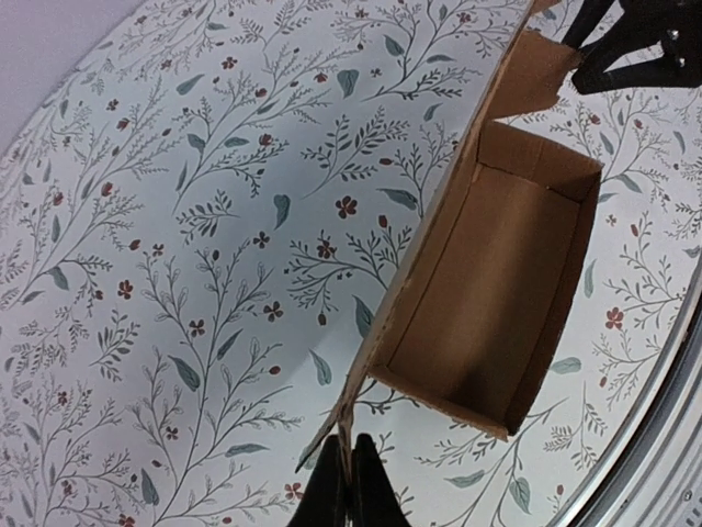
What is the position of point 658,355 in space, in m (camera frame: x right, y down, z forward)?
(0.254, 0.079, 0.225)

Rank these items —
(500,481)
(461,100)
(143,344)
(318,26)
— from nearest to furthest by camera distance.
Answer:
(500,481), (143,344), (461,100), (318,26)

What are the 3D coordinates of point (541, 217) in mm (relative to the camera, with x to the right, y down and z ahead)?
(145, -30, 253)

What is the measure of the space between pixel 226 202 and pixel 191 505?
0.246 m

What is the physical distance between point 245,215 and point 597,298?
0.924 ft

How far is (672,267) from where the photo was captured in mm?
240

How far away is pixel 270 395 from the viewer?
0.817 ft

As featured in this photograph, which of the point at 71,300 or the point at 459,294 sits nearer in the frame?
the point at 459,294

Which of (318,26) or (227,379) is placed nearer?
(227,379)

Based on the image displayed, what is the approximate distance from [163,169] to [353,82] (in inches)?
7.31

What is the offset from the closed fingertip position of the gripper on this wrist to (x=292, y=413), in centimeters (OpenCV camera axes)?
(-3.9, 5.6, 15.2)

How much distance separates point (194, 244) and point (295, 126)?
127mm

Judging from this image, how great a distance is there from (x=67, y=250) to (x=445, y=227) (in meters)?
0.345

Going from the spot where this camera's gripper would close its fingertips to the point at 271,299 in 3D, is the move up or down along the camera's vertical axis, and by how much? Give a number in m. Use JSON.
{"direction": "up", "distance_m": 0.023}

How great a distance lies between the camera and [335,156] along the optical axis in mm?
288

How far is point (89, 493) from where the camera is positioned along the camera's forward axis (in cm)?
23.7

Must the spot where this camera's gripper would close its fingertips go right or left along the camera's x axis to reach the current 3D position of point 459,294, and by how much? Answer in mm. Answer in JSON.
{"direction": "right", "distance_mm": 77}

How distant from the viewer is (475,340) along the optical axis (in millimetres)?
241

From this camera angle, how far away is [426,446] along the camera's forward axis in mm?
231

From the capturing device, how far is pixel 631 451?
214 mm

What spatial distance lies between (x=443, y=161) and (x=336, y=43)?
0.530ft

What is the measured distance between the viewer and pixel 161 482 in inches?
9.35

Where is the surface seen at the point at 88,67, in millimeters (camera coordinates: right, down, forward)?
(-332, -244, 358)

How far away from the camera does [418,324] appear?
0.249 metres

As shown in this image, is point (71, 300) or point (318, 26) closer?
point (71, 300)

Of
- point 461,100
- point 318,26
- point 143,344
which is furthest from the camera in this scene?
point 318,26

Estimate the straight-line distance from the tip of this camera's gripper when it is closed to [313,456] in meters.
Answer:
0.168
